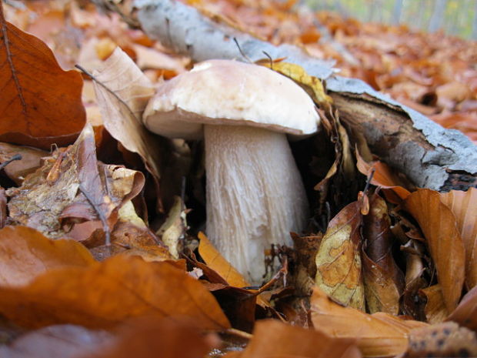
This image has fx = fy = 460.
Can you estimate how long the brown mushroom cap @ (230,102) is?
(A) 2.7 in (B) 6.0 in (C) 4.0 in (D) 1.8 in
(A) 2.7 in

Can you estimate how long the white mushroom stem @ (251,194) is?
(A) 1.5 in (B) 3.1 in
(B) 3.1 in

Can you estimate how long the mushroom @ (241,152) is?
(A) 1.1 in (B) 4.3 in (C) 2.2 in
(B) 4.3 in

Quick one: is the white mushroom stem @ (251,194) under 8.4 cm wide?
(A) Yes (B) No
(A) Yes

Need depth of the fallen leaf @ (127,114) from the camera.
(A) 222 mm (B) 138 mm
(A) 222 mm

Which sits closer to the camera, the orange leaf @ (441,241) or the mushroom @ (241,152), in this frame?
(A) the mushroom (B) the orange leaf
(B) the orange leaf

